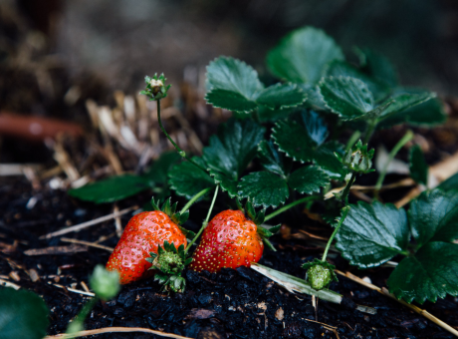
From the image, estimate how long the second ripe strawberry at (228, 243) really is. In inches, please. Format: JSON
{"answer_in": 1.3}
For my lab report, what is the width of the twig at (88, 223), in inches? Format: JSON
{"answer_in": 0.1}
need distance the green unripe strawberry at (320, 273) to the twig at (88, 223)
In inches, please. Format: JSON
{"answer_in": 5.2}
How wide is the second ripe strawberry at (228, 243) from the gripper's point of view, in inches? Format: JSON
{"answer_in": 0.9}
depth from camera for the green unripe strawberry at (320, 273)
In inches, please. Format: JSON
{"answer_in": 8.2}
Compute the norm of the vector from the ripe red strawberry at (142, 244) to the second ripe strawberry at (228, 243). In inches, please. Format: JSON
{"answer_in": 1.4}
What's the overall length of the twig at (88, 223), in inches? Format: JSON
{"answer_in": 2.2}
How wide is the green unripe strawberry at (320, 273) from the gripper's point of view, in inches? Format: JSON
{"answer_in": 0.6}
